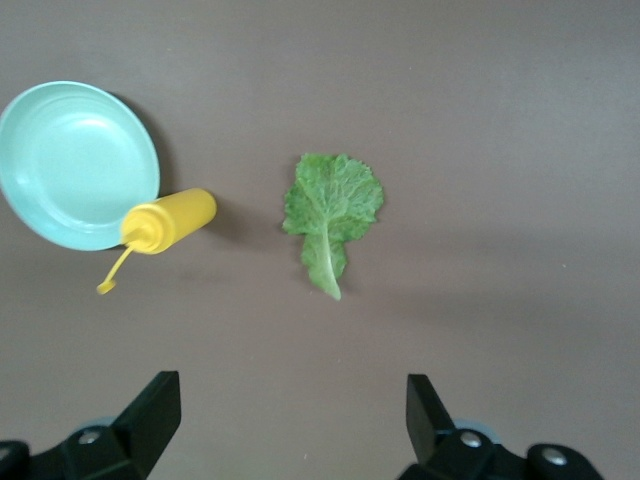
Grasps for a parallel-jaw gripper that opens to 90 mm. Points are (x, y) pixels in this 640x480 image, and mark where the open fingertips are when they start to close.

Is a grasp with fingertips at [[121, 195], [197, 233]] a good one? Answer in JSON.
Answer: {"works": true}

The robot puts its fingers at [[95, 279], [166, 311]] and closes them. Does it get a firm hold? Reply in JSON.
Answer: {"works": false, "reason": "off_balance"}

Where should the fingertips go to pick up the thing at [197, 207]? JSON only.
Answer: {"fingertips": [[120, 211], [186, 249]]}

